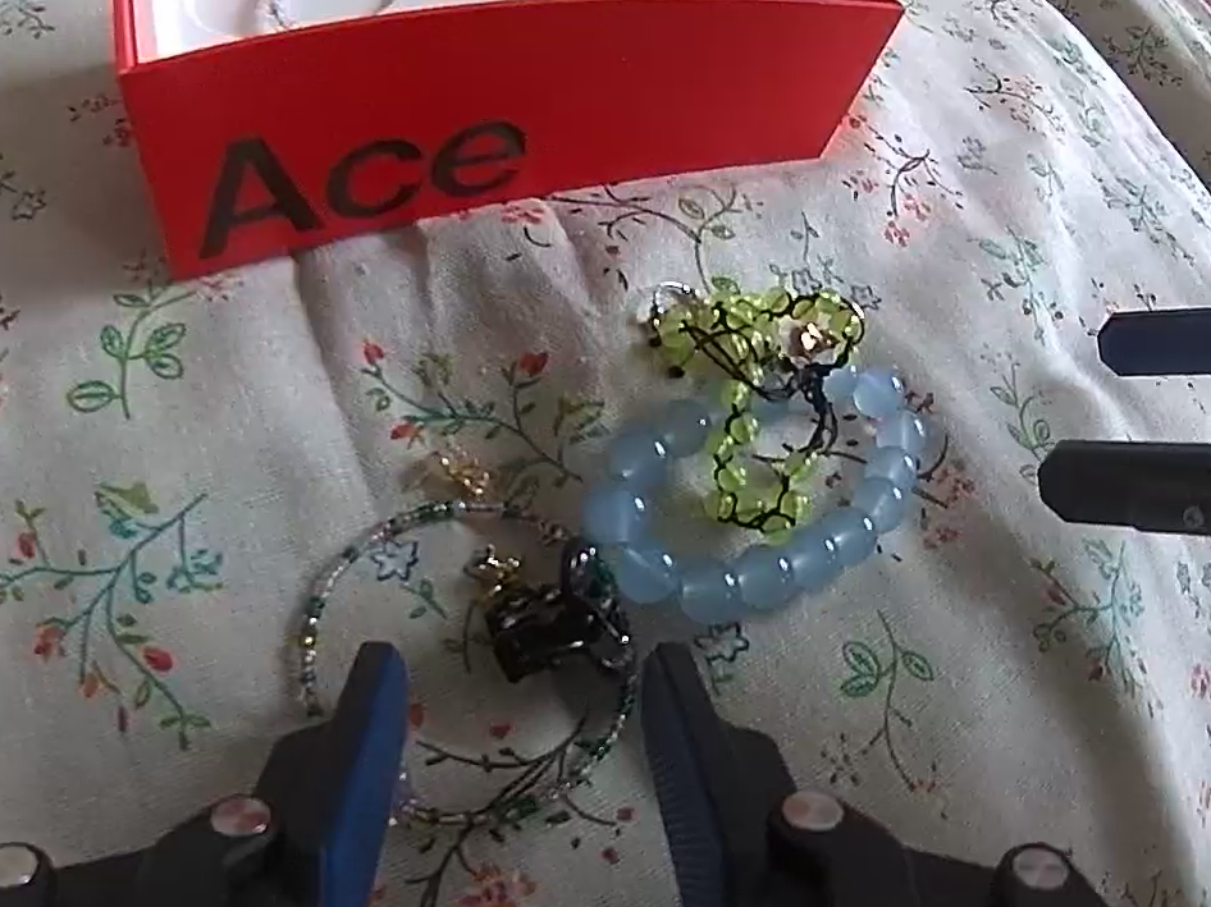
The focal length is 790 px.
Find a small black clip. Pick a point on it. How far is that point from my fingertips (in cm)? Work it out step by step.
Where the fingertips would meet: pixel (518, 677), depth ≈ 13.1 cm
Small black clip: pixel (542, 626), depth ≈ 12.7 cm
Ahead = object depth - fingertip depth = 12.7 - 13.1 = -0.4 cm
Right of the fingertips ≈ 0.4 cm
Down from the fingertips ≈ -1.0 cm
Distance = √(ahead² + right² + down²) = √((-0.4)² + 0.4² + (-1.0)²) = 1.1 cm
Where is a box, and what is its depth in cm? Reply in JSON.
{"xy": [279, 141], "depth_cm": 13.3}
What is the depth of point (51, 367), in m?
0.141
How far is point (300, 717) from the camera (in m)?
0.125
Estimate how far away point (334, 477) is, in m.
0.146
